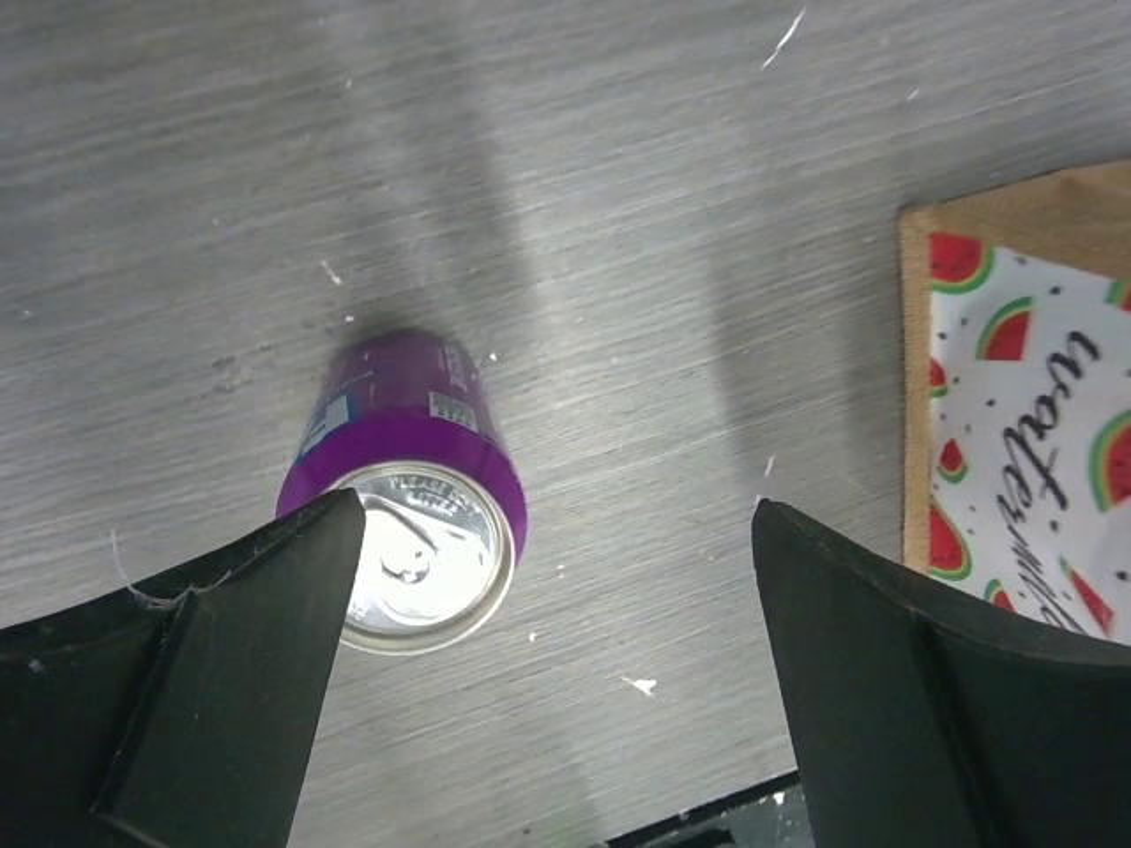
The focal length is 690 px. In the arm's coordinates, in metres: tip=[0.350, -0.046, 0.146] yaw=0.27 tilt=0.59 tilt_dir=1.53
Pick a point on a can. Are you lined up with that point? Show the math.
Can: at (402, 431)
Going straight down, the gripper lands at: (491, 363)
Offset right in the picture ≈ -0.032 m
Offset up in the picture ≈ 0.009 m, ignoring height (the point only appears below the landing spot because of the viewpoint)
Picture right, in the arm's axes = (cos(yaw), sin(yaw)) = (cos(0.27), sin(0.27)) = (0.964, 0.267)
Picture up, in the arm's axes = (-sin(yaw), cos(yaw)) = (-0.267, 0.964)
Move = offset right * picture right + offset up * picture up = -0.032 * (0.964, 0.267) + 0.009 * (-0.267, 0.964) = (-0.033, 0.000) m
Goal = tip + move = (0.350, -0.046) + (-0.033, 0.000) = (0.317, -0.046) m
Length of the move = sqrt((-0.033)^2 + 0.000^2) = 0.033 m
Lined up (within 0.02 m)? 0.033 >= 0.02, so no
